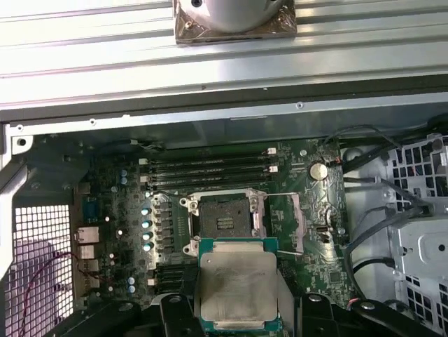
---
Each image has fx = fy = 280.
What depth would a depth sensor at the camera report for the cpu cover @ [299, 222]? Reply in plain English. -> 32.3 cm or so.
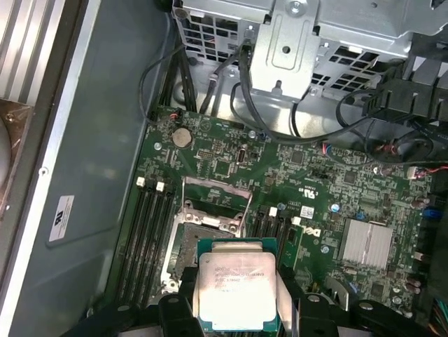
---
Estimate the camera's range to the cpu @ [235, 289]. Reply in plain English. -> 15.3 cm, roughly.
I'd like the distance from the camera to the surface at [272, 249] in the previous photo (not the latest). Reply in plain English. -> About 17.1 cm from the camera.
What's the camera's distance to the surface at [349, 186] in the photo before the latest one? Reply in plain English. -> It's roughly 34.0 cm from the lens.
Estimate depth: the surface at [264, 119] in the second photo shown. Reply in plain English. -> 30.9 cm or so.
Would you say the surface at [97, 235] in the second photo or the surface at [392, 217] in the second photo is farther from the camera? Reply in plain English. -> That would be the surface at [392, 217] in the second photo.
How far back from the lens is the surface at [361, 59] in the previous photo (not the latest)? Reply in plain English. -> Approximately 35.9 cm.
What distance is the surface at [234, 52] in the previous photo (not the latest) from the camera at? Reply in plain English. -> The depth is 36.5 cm.
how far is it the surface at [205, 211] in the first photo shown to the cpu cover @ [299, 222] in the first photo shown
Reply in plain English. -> Just about 11.0 cm.
